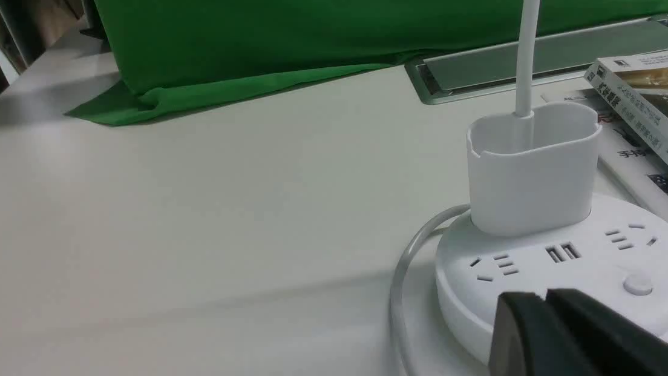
The distance between the lens and the surface at column 662, row 29 is 0.582m.
The plain button seen at column 638, row 284 and the surface at column 664, row 21 are 0.454m apart.
Measured in 3D, the distance from the surface at column 396, row 135 to the surface at column 434, row 323 is 0.224m.
In this image, the depth of the surface at column 265, row 0 is roughly 0.590m.
The plain button seen at column 638, row 284 is at a depth of 0.264m.
